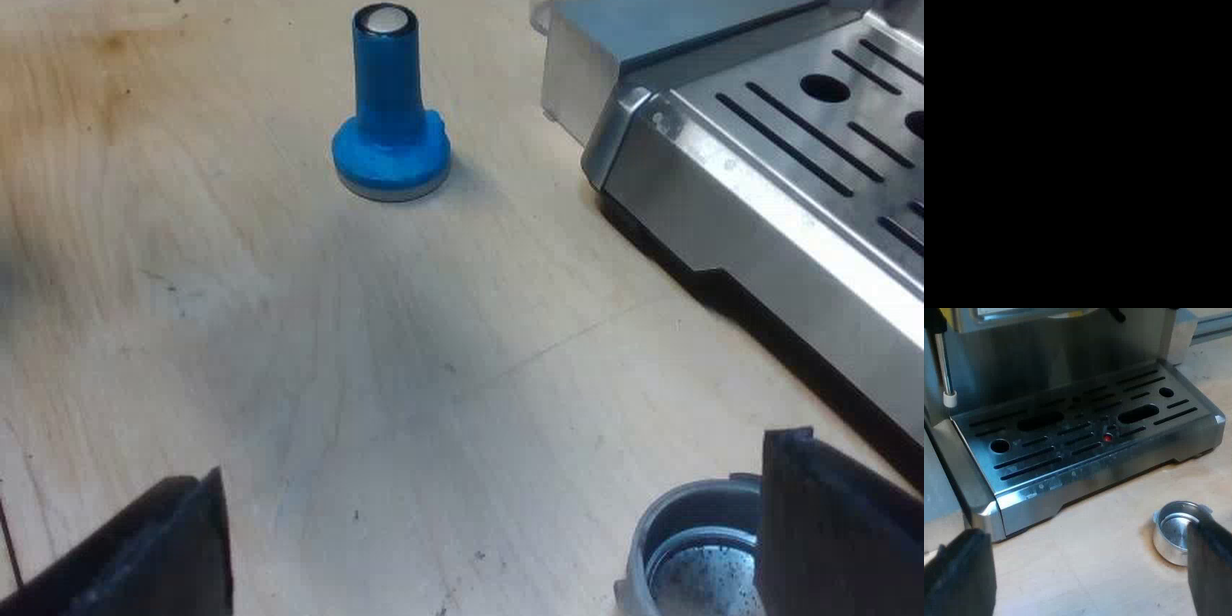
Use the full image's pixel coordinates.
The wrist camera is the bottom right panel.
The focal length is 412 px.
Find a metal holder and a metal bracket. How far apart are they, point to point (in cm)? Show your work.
Metal holder: at (1175, 529), depth ≈ 42.8 cm
Metal bracket: at (1231, 323), depth ≈ 71.1 cm
Offset across the image ≈ 34.5 cm
Depth offset = 71.1 - 42.8 = 28.3 cm
Total distance = √(offset across the image² + depth offset²) = √(34.5² + 28.3²) = 44.6 cm
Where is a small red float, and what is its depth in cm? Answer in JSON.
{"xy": [1108, 436], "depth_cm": 45.7}
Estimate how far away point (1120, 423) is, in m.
0.47
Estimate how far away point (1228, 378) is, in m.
0.65
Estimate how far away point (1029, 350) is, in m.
0.43
